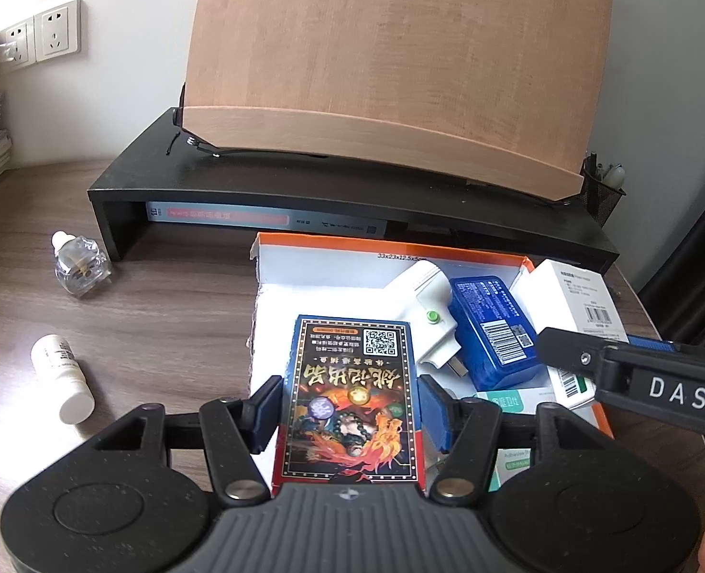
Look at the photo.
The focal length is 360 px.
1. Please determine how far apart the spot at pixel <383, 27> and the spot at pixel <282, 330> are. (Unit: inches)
10.0 inches
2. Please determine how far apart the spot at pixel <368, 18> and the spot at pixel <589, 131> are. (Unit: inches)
9.6 inches
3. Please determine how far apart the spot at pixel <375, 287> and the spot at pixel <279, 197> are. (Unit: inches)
4.1 inches
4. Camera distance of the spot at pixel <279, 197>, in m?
0.242 meters
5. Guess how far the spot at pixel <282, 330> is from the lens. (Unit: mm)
251 millimeters
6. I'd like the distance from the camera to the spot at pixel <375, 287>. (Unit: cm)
28.7 centimeters
